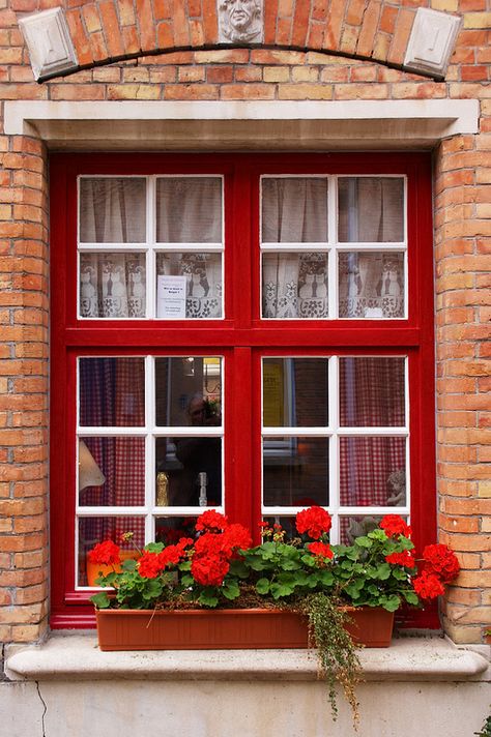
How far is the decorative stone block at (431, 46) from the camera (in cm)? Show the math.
Endpoints: (440, 11), (422, 73)
Physical size ~ 31.5 cm
Size in pixels = sqrt((440 - 422)**2 + (73 - 11)**2) = 65 px
Focal length ~ 760 px
Depth = focal length * physical size / size in pixels = 760 * 31.5 / 65 = 368.3 cm
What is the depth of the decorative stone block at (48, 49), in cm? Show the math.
Endpoints: (40, 11), (58, 73)
Physical size ~ 31.4 cm
Size in pixels = sqrt((58 - 40)**2 + (73 - 11)**2) = 65 px
Depth = focal length * physical size / size in pixels = 760 * 31.4 / 65 = 367.1 cm
